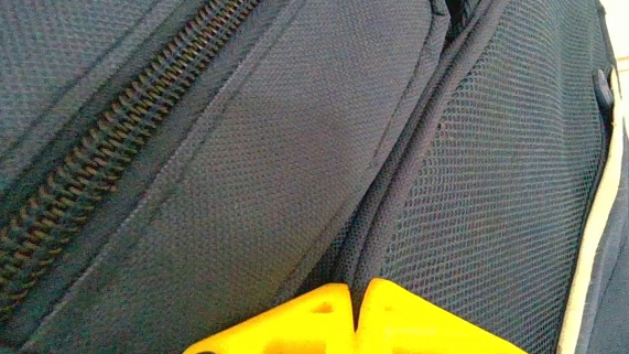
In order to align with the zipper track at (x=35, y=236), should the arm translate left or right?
Left.
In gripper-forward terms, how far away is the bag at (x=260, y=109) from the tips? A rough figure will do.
0.01 meters.
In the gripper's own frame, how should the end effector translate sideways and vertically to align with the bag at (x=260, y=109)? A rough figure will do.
Left: 0.02 meters, up: 0.04 meters.
